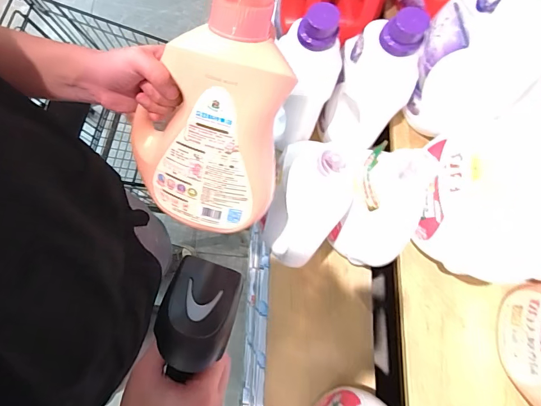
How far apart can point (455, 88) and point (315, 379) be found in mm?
580

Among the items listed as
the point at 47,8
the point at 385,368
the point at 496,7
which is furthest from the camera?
the point at 385,368

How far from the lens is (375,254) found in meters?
0.698

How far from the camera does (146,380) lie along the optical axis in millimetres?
369

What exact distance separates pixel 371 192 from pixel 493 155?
0.245 meters

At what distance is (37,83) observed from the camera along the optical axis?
383mm

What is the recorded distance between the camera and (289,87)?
1.229 ft

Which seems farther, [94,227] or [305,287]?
[305,287]

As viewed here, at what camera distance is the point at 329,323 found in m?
0.847

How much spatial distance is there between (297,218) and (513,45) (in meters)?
0.406

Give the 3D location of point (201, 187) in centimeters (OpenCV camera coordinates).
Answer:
(-8.3, -1.9, 44.8)

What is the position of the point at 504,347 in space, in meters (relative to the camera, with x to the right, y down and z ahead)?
(0.358, 0.220, 0.742)

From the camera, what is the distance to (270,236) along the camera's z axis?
0.776 metres

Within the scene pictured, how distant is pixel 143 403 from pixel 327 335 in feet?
1.770

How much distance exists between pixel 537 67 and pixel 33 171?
707 mm

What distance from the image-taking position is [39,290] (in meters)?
0.307

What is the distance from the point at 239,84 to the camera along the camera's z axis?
1.192 ft

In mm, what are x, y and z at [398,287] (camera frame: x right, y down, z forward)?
(214, 141, 770)

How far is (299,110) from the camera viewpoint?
26.68 inches

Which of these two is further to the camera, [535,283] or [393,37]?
[535,283]

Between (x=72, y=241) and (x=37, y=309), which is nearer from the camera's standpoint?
(x=37, y=309)

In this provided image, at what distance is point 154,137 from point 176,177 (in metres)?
0.062

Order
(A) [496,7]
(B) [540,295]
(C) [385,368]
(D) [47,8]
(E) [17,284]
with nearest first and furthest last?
(E) [17,284] < (A) [496,7] < (B) [540,295] < (D) [47,8] < (C) [385,368]
